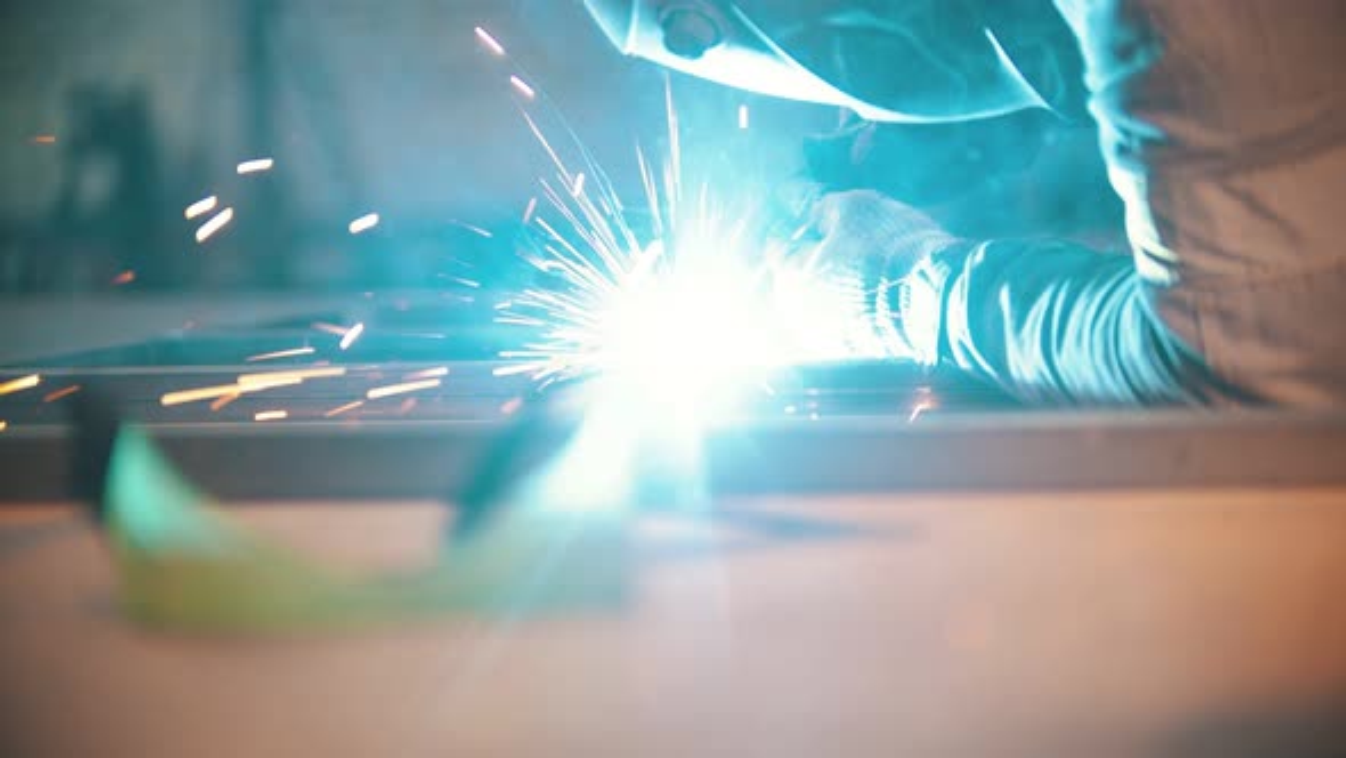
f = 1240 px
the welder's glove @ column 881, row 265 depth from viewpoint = 30.6 inches.
